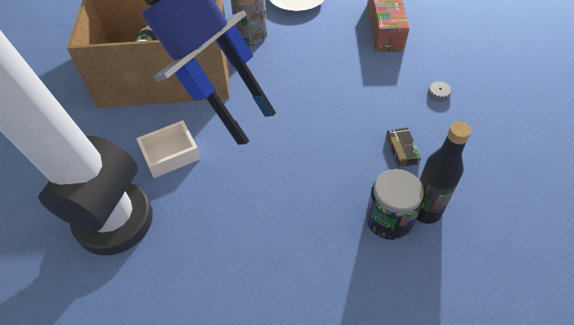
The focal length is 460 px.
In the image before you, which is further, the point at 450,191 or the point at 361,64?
the point at 361,64

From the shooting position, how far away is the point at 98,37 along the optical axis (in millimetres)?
1058

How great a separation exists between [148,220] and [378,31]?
67.7 centimetres

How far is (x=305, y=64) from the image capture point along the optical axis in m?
1.109

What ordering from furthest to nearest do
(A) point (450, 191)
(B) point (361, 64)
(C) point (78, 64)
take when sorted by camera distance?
1. (B) point (361, 64)
2. (C) point (78, 64)
3. (A) point (450, 191)

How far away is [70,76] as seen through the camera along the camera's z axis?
3.611ft

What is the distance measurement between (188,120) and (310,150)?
0.280m

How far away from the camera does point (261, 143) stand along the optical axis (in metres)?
0.965

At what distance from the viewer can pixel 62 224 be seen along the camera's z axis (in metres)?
0.858

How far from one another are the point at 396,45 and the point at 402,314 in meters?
0.652

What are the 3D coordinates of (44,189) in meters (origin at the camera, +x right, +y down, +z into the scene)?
(-0.370, 0.041, 0.697)

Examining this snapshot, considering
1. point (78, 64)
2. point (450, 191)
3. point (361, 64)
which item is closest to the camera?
point (450, 191)

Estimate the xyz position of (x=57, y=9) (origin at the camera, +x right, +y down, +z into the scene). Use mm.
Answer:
(-636, -423, 1265)

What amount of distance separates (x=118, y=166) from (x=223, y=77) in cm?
34.3

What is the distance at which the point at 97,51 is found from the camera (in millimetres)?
912

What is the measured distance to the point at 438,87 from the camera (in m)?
1.027

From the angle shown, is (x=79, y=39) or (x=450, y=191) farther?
(x=79, y=39)

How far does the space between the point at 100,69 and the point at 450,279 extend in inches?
31.16

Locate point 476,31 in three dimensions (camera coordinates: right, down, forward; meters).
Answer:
(0.486, -0.337, 1.172)

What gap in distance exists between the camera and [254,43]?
1.148m

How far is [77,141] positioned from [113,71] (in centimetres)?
33.1

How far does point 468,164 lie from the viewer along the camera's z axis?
0.921 metres
